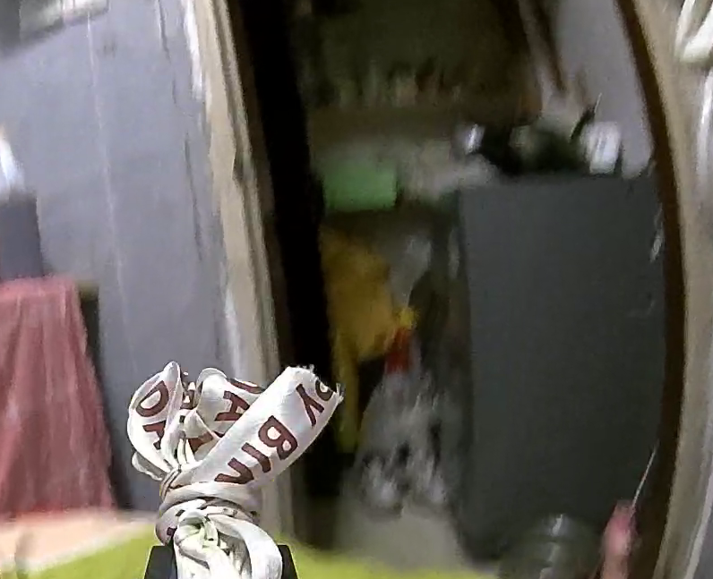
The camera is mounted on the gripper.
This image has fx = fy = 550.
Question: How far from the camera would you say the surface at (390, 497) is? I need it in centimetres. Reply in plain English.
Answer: Depth: 147cm.

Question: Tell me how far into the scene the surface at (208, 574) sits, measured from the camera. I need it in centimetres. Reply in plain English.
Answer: Approximately 9cm.

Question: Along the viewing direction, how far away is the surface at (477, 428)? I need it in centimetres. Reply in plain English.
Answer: That's 112cm.

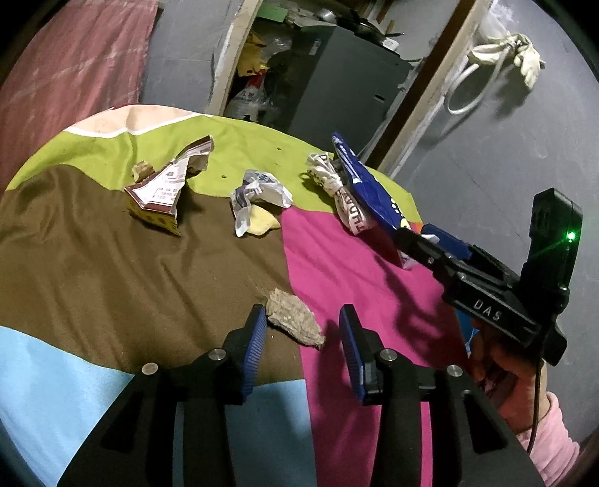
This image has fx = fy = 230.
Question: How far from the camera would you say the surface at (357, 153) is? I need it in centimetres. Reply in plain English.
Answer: Depth: 116cm.

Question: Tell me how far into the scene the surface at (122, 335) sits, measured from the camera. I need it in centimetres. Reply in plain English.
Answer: Approximately 8cm.

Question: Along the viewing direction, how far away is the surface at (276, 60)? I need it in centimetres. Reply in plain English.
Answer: That's 111cm.

